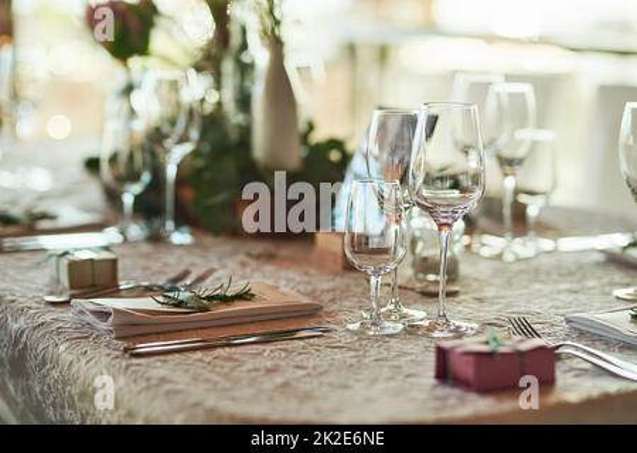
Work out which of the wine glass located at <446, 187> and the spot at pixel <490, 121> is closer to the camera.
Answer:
the wine glass located at <446, 187>
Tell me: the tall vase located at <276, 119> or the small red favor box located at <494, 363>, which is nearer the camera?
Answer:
the small red favor box
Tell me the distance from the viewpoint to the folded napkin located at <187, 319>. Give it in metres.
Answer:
1.55 m
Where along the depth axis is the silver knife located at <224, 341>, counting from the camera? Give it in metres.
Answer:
1.50 m
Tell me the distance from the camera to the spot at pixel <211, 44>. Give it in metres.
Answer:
2.26 m
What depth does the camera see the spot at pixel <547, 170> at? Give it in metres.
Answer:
1.97 m
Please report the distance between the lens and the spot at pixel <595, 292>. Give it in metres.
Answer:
1.77 m
